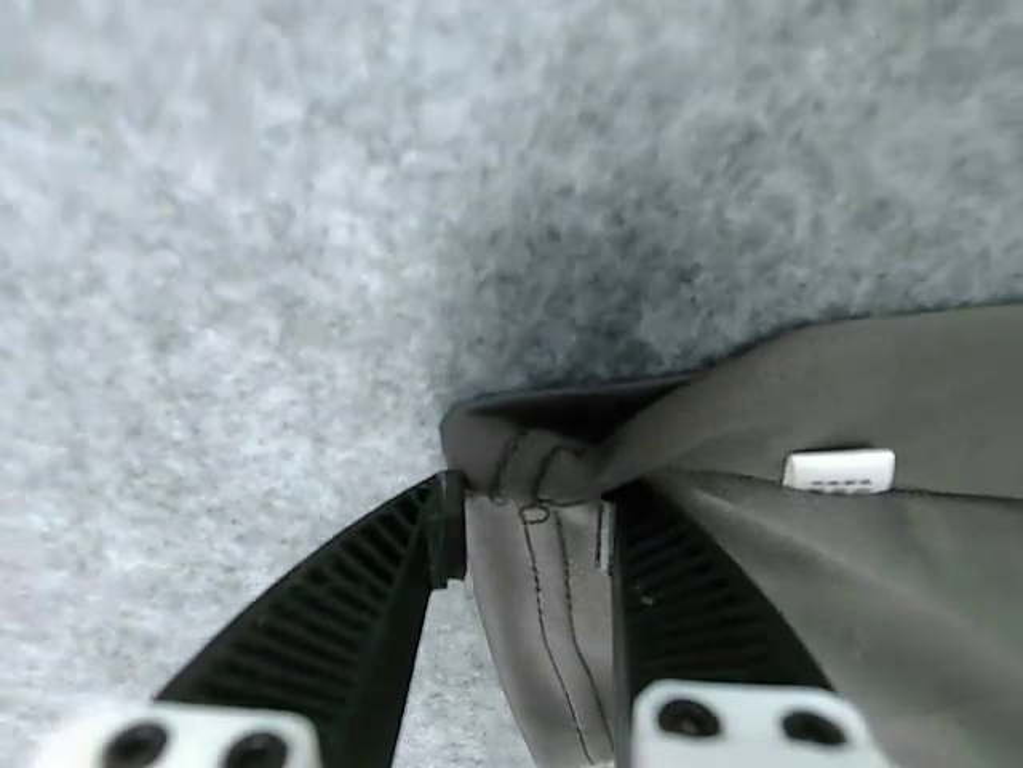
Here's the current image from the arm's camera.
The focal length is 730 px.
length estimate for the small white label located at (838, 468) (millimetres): 18
